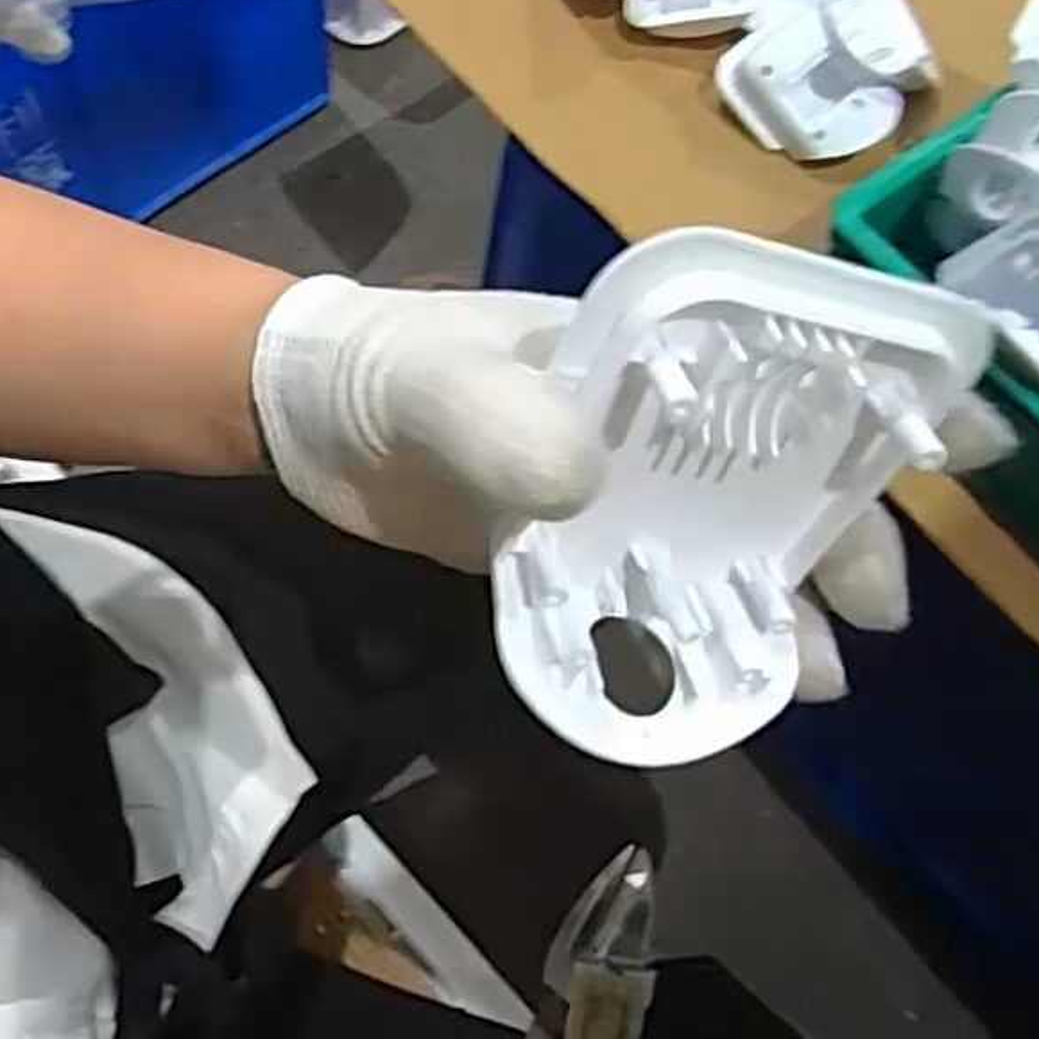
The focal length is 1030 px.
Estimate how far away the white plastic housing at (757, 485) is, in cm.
20.0
